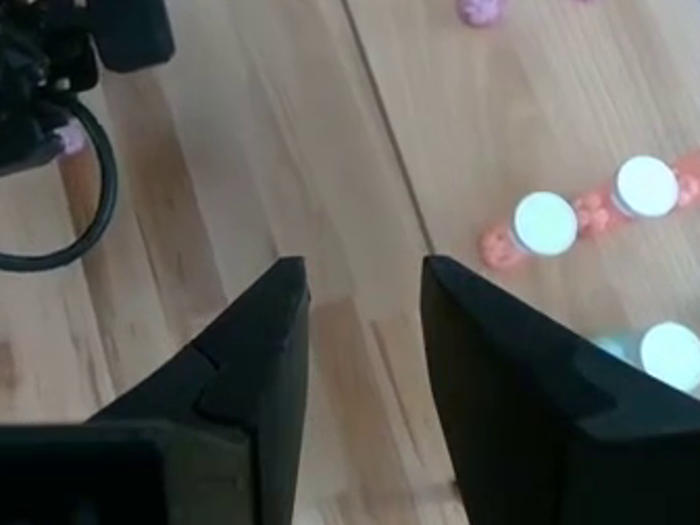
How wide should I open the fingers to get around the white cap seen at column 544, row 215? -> ~2.6 cm.
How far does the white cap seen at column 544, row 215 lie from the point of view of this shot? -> ~27.4 cm.
